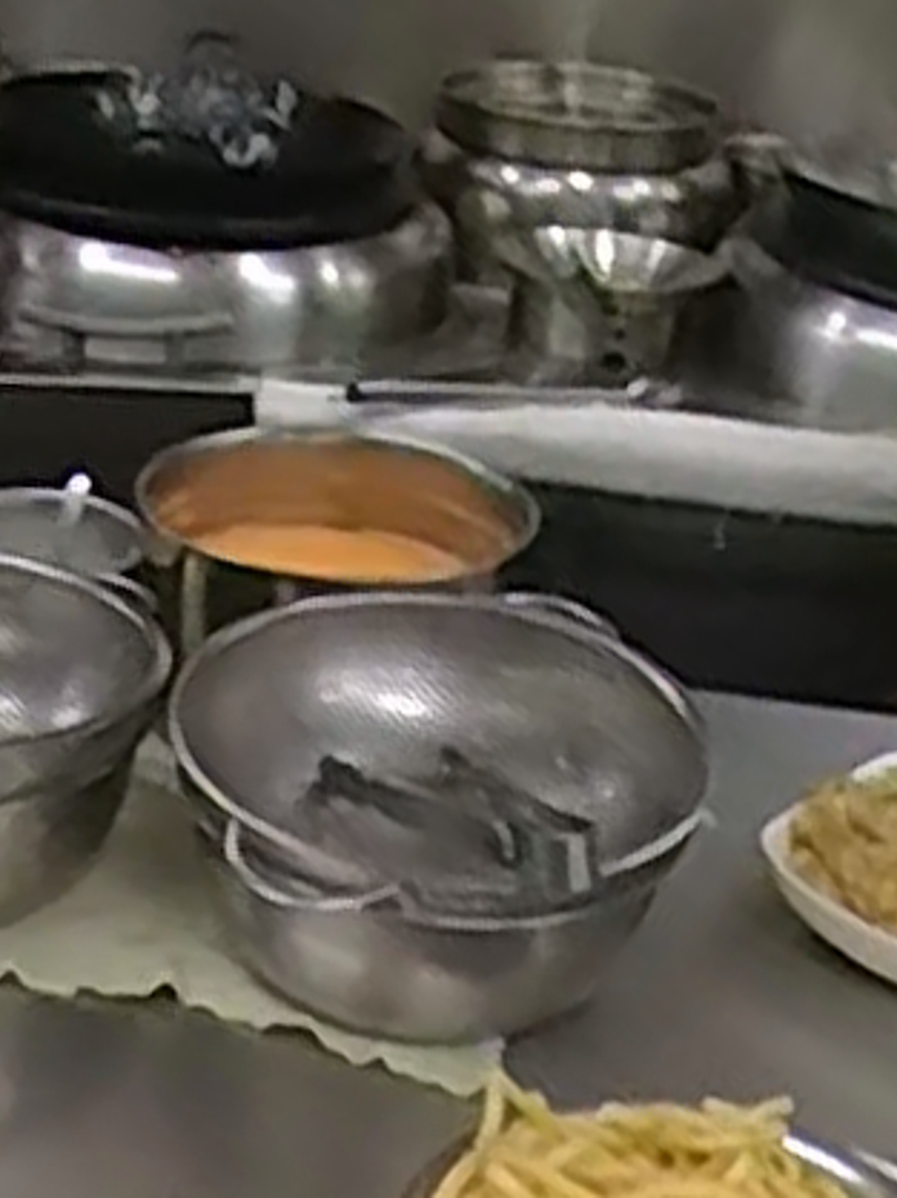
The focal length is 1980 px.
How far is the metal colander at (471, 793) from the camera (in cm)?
83.5
